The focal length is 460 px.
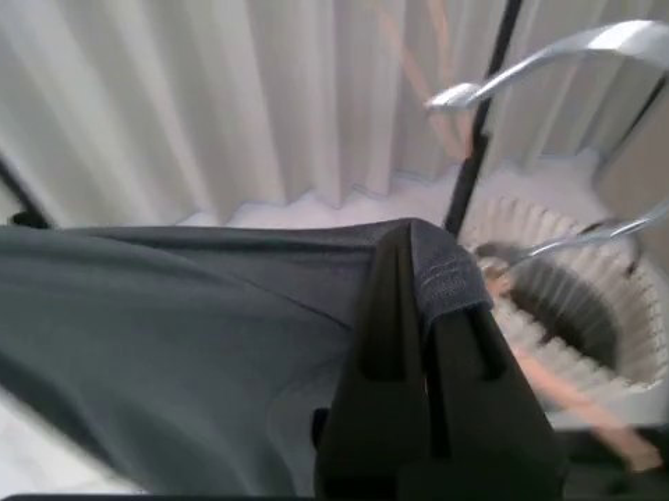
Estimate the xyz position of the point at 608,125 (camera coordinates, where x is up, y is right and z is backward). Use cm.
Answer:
(50.1, 109.8, -169.9)

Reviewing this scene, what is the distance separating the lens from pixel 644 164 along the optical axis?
1.45m

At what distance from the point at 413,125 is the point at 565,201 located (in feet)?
2.26

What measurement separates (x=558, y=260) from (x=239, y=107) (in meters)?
0.97

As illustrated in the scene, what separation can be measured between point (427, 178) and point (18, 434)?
1.46 metres

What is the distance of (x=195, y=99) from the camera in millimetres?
1249

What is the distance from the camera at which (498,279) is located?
0.82 meters

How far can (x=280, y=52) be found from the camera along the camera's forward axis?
3.921ft

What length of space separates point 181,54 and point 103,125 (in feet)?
1.01

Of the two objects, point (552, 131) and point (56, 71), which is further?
point (552, 131)

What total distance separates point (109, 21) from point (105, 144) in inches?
14.45

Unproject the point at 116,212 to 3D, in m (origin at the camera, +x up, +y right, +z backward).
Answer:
(0.128, -0.723, -1.568)

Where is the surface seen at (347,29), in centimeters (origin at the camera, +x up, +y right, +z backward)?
(57.3, 3.8, -116.5)

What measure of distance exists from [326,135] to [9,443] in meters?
1.18

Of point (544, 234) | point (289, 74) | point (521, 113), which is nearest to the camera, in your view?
point (544, 234)

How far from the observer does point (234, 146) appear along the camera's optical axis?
1438mm

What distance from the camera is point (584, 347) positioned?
3.624 ft

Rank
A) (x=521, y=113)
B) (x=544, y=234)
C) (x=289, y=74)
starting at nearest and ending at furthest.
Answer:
(x=544, y=234)
(x=289, y=74)
(x=521, y=113)

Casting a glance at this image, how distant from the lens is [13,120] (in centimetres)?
118.3

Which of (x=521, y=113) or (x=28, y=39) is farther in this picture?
(x=521, y=113)

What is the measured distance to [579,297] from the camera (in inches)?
43.08

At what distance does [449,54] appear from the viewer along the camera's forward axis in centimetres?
127.7

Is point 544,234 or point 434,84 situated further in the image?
point 434,84
